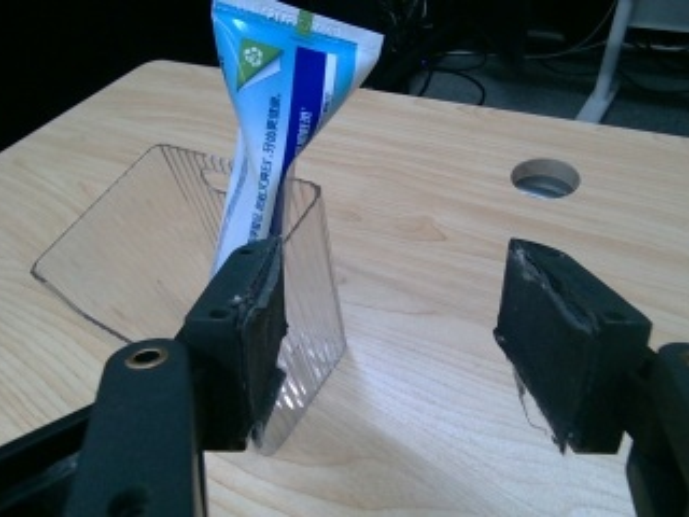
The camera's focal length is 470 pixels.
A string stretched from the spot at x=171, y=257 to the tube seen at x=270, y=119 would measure 15 cm.
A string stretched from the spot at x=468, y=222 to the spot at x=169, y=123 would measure 35 cm.
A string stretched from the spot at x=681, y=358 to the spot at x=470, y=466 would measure 18 cm.
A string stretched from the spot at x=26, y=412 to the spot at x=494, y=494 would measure 27 cm.
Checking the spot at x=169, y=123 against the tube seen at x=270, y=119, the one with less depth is the tube seen at x=270, y=119.
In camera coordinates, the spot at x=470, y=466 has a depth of 22 cm.
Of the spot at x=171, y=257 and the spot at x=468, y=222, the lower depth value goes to the spot at x=171, y=257.
